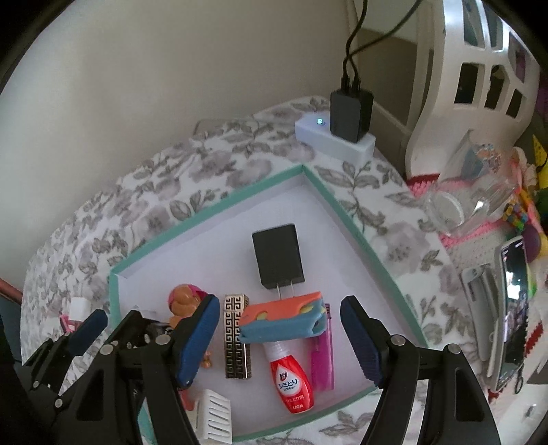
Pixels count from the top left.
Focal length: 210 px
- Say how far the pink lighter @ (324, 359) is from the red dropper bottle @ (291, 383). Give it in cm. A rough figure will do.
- around 3 centimetres
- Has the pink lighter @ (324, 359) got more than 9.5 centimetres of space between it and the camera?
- yes
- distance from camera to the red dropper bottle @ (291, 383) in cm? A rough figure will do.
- around 14 centimetres
